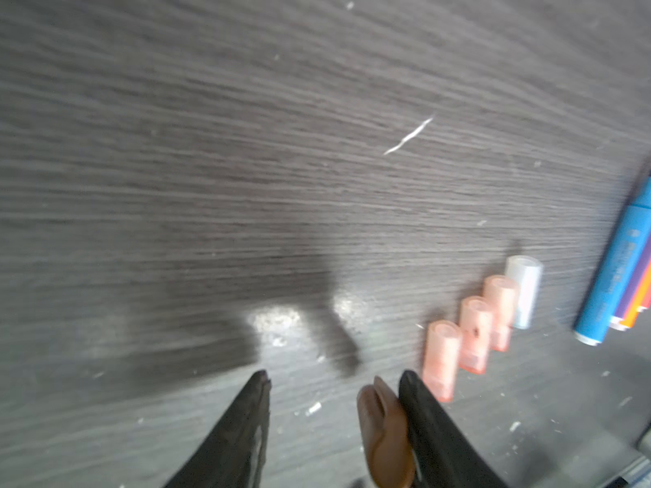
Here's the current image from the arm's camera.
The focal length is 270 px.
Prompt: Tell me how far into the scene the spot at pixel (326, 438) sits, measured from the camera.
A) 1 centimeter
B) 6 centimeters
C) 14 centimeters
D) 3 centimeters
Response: C

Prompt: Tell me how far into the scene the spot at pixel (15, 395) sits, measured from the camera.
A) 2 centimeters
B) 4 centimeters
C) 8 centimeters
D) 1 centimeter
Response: C

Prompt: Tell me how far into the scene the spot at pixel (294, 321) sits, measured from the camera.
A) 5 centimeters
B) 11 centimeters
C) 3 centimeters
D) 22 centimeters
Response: B

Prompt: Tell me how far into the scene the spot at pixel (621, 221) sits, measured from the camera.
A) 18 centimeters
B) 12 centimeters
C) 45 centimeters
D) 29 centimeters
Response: A

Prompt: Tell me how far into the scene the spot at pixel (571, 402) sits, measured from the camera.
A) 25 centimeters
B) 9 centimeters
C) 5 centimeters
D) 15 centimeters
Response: A

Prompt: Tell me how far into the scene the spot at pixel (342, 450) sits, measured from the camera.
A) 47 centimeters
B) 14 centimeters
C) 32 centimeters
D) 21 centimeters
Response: B

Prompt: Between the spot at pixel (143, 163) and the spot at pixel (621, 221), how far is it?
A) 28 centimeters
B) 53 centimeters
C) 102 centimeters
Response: A

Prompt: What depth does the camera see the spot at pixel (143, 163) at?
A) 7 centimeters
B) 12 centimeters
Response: A

